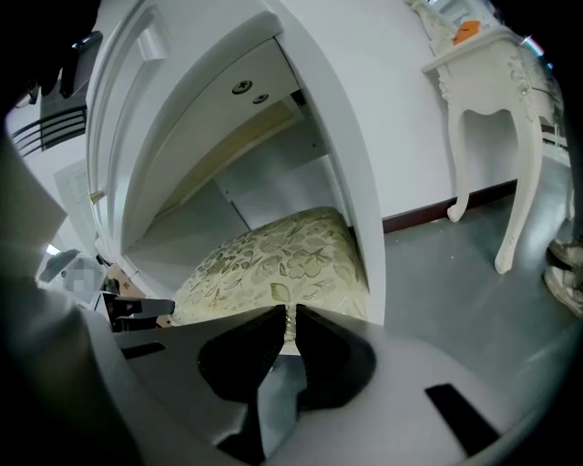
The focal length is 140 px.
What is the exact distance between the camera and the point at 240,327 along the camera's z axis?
0.060m

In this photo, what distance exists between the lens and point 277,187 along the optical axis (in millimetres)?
677

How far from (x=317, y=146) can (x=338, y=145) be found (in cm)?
58.0

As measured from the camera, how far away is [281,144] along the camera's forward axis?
54.2 cm

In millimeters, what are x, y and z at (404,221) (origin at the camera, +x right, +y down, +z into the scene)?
(589, -71, 608)

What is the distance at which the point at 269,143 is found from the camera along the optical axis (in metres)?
0.544

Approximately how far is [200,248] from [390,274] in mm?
840

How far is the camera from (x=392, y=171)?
52.1cm

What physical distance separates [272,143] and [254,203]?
33.7cm

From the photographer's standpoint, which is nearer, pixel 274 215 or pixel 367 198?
pixel 367 198

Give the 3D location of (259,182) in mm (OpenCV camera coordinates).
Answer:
(-170, -271, 673)

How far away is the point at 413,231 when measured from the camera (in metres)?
0.587

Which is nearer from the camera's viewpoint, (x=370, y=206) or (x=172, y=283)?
(x=370, y=206)

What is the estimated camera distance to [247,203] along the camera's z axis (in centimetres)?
76.1

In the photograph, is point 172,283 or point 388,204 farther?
point 388,204

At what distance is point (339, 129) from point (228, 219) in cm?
77.7

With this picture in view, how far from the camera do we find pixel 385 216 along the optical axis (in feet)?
2.146

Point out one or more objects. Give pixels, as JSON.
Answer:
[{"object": "cushion", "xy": [273, 264]}]
